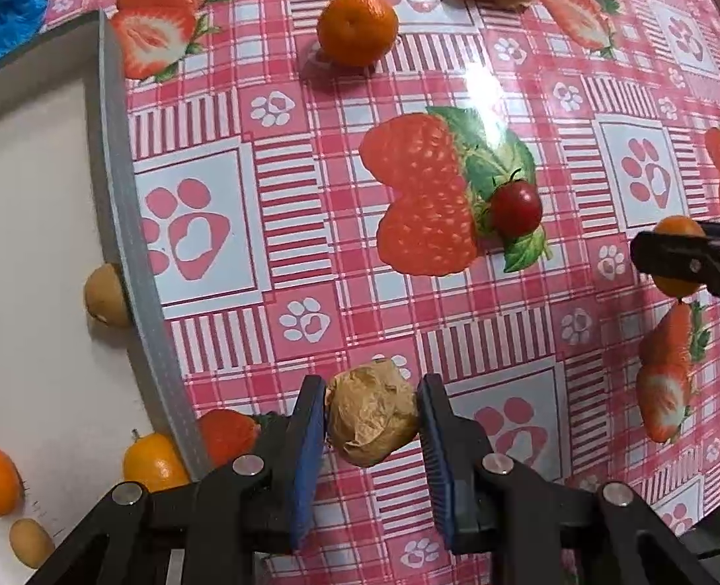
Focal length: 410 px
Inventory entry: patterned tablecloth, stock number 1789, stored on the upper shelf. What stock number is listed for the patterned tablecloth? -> Stock number 1789
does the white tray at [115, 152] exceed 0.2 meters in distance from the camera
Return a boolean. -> false
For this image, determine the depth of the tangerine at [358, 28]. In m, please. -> 0.142
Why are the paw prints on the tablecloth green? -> The paw prints aren't green; they are pink and white.
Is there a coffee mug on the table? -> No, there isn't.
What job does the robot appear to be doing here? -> It seems to be picking up small round items and sorting them between the table and a tray.
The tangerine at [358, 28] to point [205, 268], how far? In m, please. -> 0.117
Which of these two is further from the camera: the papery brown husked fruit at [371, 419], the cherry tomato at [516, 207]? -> cherry tomato
